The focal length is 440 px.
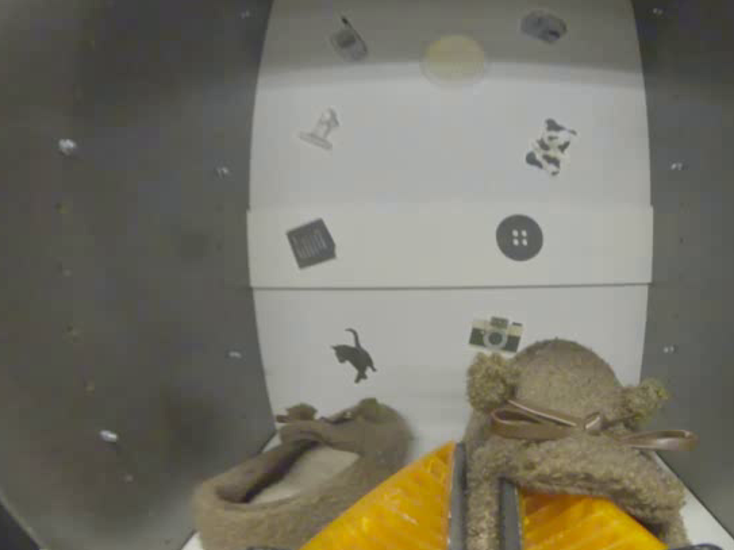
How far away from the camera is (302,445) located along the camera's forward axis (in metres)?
0.271

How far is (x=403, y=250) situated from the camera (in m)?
0.351

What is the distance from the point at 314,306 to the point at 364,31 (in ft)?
0.935

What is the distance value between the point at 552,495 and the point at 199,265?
0.897 ft

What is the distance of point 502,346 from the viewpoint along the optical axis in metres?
0.341

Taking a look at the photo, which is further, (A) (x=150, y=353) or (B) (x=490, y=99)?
(B) (x=490, y=99)

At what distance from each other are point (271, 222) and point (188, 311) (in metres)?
0.122

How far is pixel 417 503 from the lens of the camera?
3.95 inches

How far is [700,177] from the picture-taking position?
0.752ft

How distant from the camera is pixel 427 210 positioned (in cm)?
34.6

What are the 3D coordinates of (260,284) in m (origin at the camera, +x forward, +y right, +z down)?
(0.377, -0.093, 0.009)

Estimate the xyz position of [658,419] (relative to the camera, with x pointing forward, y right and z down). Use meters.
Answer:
(0.281, 0.227, 0.136)

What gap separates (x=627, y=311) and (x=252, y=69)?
0.407 meters

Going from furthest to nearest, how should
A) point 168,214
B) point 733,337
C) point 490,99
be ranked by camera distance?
point 490,99 > point 168,214 > point 733,337

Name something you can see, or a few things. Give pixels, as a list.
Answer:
- matching brown shoe [302, 484]
- fuzzy brown shoe [571, 416]

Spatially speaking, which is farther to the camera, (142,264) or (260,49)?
(260,49)

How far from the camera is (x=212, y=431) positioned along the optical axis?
29.4 centimetres

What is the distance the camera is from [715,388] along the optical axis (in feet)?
0.676
